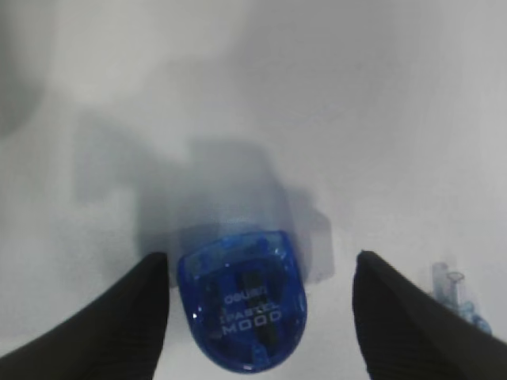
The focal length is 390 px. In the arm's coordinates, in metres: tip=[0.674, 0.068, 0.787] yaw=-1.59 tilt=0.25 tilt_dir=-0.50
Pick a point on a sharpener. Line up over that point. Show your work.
Sharpener: at (242, 305)
Where the gripper would land: (261, 279)
Gap right in the picture ≈ -0.006 m
Gap up in the picture ≈ -0.004 m
Picture right, in the arm's axes = (cos(yaw), sin(yaw)) = (cos(-1.59), sin(-1.59)) = (-0.019, -1.000)
Picture up, in the arm's axes = (-sin(yaw), cos(yaw)) = (1.000, -0.019)
Move = gap right × picture right + gap up × picture up = -0.006 × (-0.019, -1.000) + (-0.004) × (1.000, -0.019) = (-0.004, 0.006) m
New position = tip + move = (0.674, 0.068) + (-0.004, 0.006) = (0.670, 0.074) m
Distance to move = √((-0.004)² + 0.006²) = 0.007 m
Already lined up (within 0.02 m)? 0.007 < 0.02, so yes
